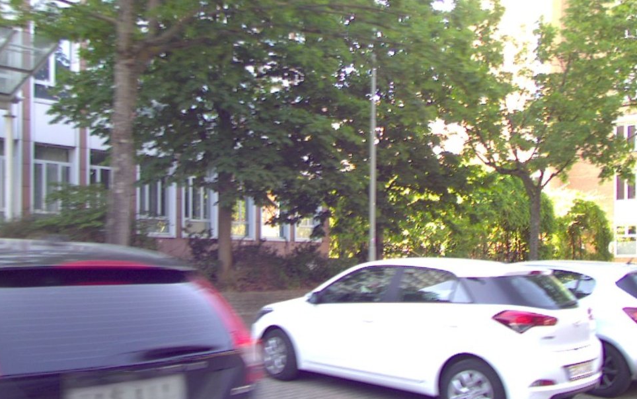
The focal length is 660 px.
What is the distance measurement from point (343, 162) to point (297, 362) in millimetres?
8556

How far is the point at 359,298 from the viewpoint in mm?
7088

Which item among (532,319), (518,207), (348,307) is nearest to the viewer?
(532,319)

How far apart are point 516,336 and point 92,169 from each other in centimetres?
2216

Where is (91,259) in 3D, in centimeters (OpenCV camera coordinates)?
(-94, 23, 262)

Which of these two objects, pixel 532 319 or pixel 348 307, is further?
pixel 348 307

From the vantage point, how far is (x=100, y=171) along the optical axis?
71.8 ft

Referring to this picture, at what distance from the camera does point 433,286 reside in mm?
6528

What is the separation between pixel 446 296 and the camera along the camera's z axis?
6454 mm

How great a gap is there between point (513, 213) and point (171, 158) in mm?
21258

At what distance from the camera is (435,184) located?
2050 centimetres

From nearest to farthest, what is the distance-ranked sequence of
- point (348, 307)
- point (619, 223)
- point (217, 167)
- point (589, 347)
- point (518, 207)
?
1. point (589, 347)
2. point (348, 307)
3. point (217, 167)
4. point (518, 207)
5. point (619, 223)

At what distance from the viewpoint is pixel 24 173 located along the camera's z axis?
19.8 metres

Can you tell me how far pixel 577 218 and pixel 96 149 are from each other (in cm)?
3229

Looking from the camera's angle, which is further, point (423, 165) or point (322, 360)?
point (423, 165)

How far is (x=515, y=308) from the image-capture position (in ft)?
19.3

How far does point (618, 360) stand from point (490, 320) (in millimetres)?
2442

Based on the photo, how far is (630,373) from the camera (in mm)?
7462

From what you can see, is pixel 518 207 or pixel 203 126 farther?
pixel 518 207

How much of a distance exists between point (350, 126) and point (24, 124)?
416 inches

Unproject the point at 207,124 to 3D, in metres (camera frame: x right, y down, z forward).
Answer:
(-2.44, -1.55, 14.27)

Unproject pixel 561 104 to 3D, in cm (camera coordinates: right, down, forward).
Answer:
(565, -210, 1628)

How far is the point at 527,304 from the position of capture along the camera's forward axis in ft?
19.4
